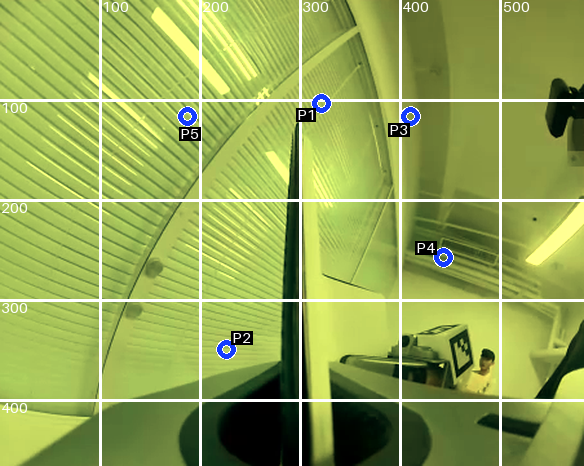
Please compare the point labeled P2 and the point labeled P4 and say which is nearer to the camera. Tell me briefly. The point labeled P2.
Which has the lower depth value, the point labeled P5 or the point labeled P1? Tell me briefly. The point labeled P5, it seems.
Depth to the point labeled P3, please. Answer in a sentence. It's 1.7 metres away.
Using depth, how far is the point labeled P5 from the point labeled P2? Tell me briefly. Best guess: 0.7 metres.
